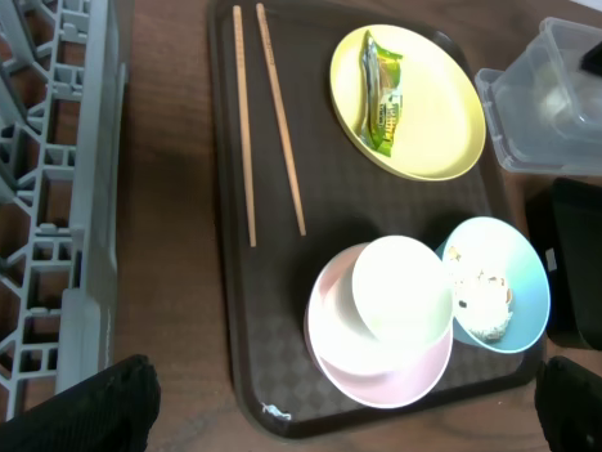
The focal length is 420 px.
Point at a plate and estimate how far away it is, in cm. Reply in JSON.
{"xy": [441, 128], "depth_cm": 45.7}
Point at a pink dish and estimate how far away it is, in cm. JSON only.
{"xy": [387, 390], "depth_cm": 30.6}
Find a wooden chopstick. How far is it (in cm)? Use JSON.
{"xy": [296, 201], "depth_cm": 35.8}
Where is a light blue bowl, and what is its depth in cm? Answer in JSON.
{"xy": [485, 238], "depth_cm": 40.7}
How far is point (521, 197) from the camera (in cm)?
48.2
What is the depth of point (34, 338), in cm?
24.9
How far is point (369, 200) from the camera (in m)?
0.390
